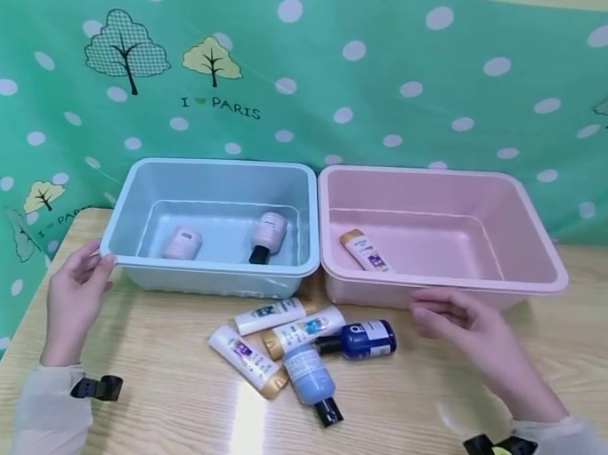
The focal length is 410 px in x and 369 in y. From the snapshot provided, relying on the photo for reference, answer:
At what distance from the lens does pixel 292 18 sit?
16.80 inches

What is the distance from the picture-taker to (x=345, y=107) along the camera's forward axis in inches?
21.72

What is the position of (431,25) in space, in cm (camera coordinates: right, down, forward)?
(13.4, -23.9, 44.9)

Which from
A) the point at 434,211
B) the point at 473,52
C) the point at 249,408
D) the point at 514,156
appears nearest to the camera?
the point at 473,52

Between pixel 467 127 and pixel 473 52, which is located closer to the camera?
pixel 473 52

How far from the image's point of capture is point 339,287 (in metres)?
0.622

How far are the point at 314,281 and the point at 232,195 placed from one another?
0.212 m

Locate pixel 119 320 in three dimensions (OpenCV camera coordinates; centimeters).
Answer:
(-28.3, 15.8, 61.7)

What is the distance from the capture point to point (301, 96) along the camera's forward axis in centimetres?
52.4

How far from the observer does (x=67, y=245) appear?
0.696 m

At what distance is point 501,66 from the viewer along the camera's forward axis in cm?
49.1

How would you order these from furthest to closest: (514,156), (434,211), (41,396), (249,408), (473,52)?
(434,211), (514,156), (249,408), (473,52), (41,396)

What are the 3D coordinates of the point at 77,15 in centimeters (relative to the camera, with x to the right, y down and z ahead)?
(-25.6, -26.7, 41.5)

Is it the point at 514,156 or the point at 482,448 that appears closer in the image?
the point at 482,448

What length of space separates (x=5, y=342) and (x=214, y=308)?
1.008 feet

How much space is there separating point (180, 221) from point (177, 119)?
0.778 feet

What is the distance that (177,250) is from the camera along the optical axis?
0.647 metres

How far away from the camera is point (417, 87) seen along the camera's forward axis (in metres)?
0.527

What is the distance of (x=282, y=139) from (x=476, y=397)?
1.506ft

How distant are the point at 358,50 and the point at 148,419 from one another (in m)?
0.569

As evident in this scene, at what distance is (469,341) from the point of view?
0.473 metres

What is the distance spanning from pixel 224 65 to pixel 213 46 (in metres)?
0.029

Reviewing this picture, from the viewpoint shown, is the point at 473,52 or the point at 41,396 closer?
the point at 41,396
